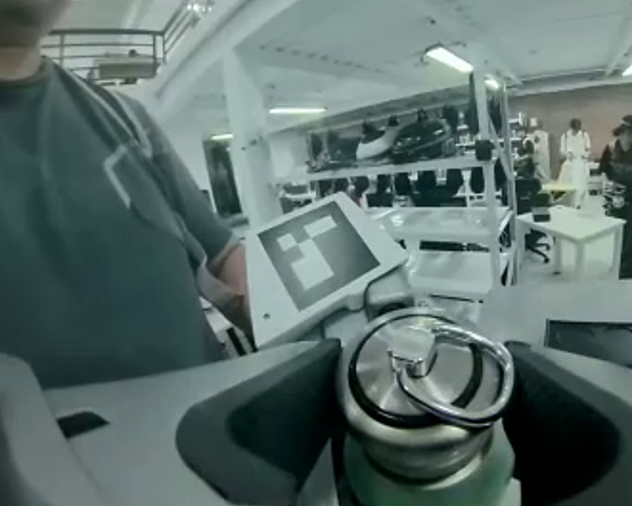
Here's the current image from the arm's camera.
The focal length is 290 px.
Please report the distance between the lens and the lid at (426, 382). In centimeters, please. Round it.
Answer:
8 cm
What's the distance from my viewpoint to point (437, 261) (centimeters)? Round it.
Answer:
217 cm
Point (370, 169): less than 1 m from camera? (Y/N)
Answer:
N
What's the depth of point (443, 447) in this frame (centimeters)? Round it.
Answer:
8 cm
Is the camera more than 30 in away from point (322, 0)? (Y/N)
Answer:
Y
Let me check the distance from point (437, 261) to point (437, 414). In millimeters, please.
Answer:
2286 mm
